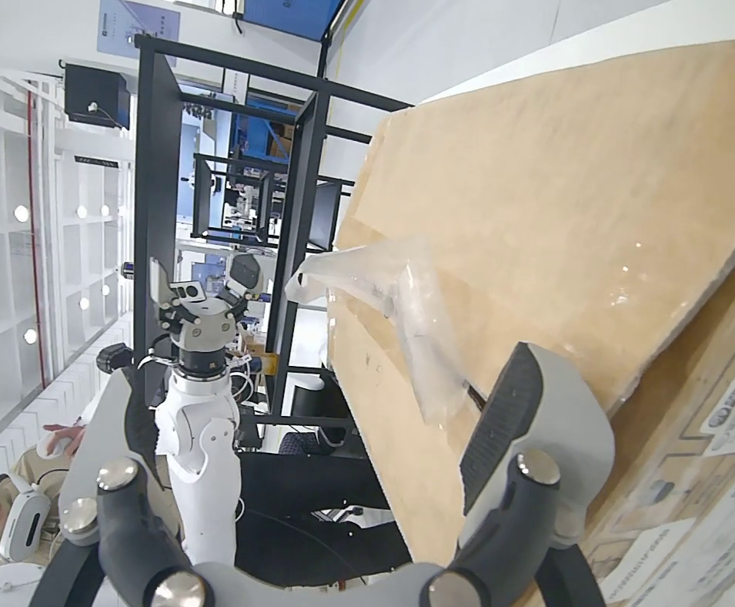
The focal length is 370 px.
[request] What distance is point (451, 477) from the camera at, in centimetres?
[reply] 17.0cm.
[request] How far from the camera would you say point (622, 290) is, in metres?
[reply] 0.113m.
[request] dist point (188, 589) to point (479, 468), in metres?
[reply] 0.063m.
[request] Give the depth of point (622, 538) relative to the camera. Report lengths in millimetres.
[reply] 125mm.
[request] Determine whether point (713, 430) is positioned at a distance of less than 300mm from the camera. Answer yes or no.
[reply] Yes.
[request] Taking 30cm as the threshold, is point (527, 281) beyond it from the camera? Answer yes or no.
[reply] No.
